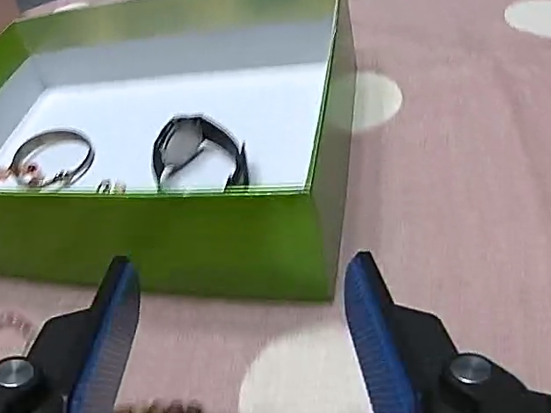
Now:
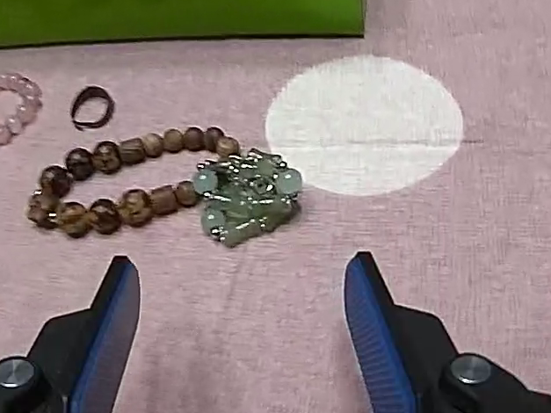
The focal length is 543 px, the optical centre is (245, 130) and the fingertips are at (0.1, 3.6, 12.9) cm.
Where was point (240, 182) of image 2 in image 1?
out of view
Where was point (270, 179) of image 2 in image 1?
out of view
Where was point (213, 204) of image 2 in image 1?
out of view
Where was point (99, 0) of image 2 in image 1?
[88, 246]
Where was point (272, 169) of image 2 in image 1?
out of view
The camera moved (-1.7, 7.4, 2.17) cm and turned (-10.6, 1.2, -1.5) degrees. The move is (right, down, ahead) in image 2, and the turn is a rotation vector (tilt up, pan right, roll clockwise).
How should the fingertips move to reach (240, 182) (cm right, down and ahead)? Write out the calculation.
Same point in image 1: out of view, so can't triangulate
Depth by eye ~ 17.3 cm
Right of the camera = (x - centre x) * depth / focal length = (240 - 245) * 17.3 / 543 = -0.2 cm
Down from the camera = (y - centre y) * depth / focal length = (182 - 130) * 17.3 / 543 = 1.7 cm
Offset = (right, down, depth) - fingertips = (-0.2, 1.7, 17.3) - (0.1, 3.6, 12.9) = (-0.3, -1.9, 4.4) cm
If I closed now, would that point be between the fingertips? no
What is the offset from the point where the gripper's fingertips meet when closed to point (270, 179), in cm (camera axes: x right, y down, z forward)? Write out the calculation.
Same point in image 1: out of view, so can't triangulate
Depth by eye ~ 17.0 cm
Right of the camera = (x - centre x) * depth / focal length = (270 - 245) * 17.0 / 543 = 0.8 cm
Down from the camera = (y - centre y) * depth / focal length = (179 - 130) * 17.0 / 543 = 1.5 cm
Offset = (right, down, depth) - fingertips = (0.8, 1.5, 17.0) - (0.1, 3.6, 12.9) = (0.7, -2.1, 4.1) cm
If I closed now, would that point be between the fingertips? no
